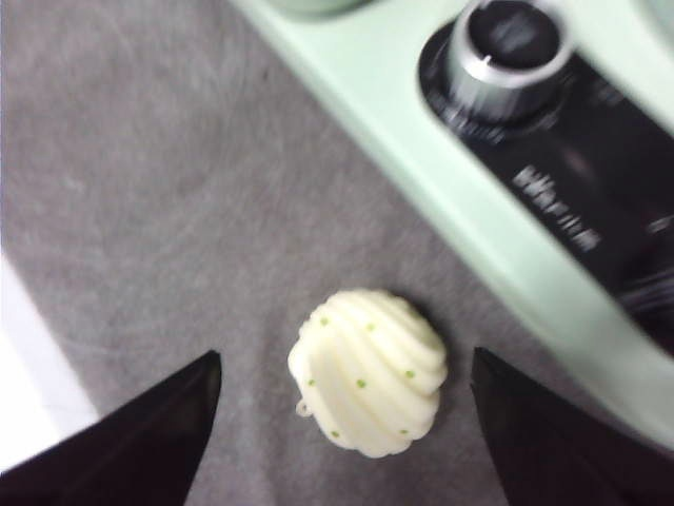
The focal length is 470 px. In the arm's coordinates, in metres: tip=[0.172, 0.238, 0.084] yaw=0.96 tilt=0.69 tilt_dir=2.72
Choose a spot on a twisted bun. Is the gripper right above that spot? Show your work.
Twisted bun: pixel (369, 371)
Spot straight below the gripper: (362, 372)
Offset right in the picture ≈ 0.002 m
Offset up in the picture ≈ 0.000 m
Picture right, in the arm's axes = (cos(yaw), sin(yaw)) = (cos(0.96), sin(0.96)) = (0.574, 0.819)
Picture up, in the arm's axes = (-sin(yaw), cos(yaw)) = (-0.819, 0.574)
Move = offset right · picture right + offset up · picture up = 0.002 · (0.574, 0.819) + 0.000 · (-0.819, 0.574) = (0.001, 0.002) m
New position = tip + move = (0.172, 0.238) + (0.001, 0.002) = (0.173, 0.240) m
Distance to move = √(0.001² + 0.002²) = 0.002 m
Lined up (within 0.02 m)? 0.002 < 0.02, so yes
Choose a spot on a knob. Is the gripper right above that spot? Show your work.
Knob: pixel (509, 53)
Spot straight below the gripper: (362, 372)
Offset right in the picture ≈ 0.045 m
Offset up in the picture ≈ 0.084 m
Picture right, in the arm's axes = (cos(yaw), sin(yaw)) = (cos(0.96), sin(0.96)) = (0.574, 0.819)
Picture up, in the arm's axes = (-sin(yaw), cos(yaw)) = (-0.819, 0.574)
Move = offset right · picture right + offset up · picture up = 0.045 · (0.574, 0.819) + 0.084 · (-0.819, 0.574) = (-0.043, 0.085) m
New position = tip + move = (0.172, 0.238) + (-0.043, 0.085) = (0.129, 0.323) m
Distance to move = √((-0.043)² + 0.085²) = 0.095 m
Lined up (within 0.02 m)? 0.095 ≥ 0.02, so no
